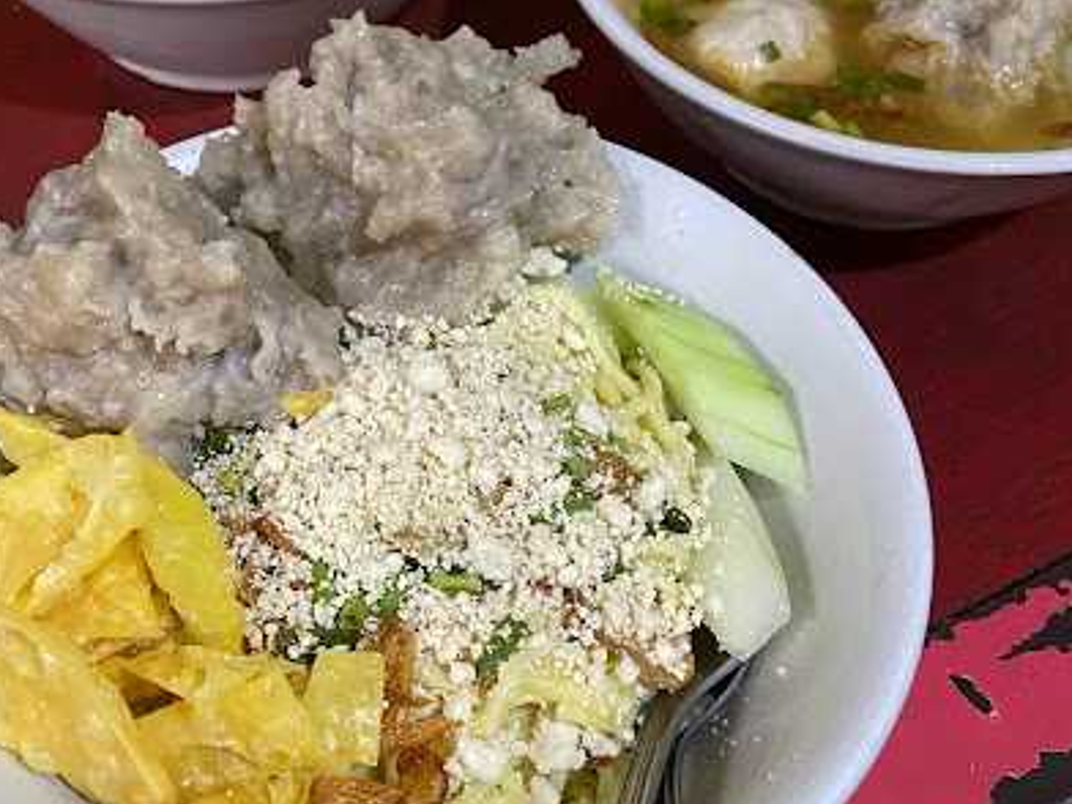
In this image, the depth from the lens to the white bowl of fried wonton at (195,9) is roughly 52 centimetres.
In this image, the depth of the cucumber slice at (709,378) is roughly 45 centimetres.
